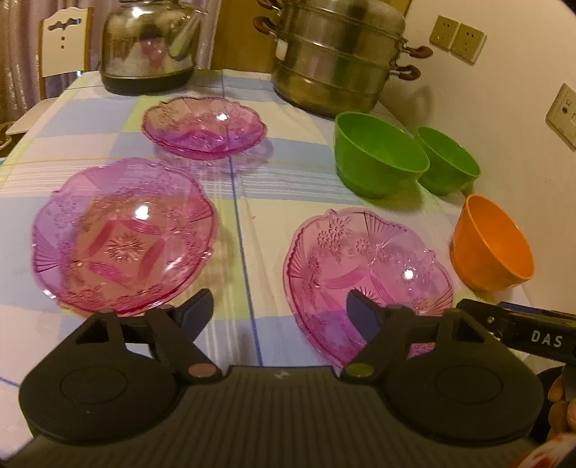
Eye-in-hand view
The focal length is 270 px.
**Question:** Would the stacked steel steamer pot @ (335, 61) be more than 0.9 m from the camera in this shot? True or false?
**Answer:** false

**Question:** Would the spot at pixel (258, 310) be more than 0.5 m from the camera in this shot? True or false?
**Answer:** false

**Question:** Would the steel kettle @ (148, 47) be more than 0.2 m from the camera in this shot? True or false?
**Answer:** true

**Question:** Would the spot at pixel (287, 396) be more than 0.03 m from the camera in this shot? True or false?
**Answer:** true

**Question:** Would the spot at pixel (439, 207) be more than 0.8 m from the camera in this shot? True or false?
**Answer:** false

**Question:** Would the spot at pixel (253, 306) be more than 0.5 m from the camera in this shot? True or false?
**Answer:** false

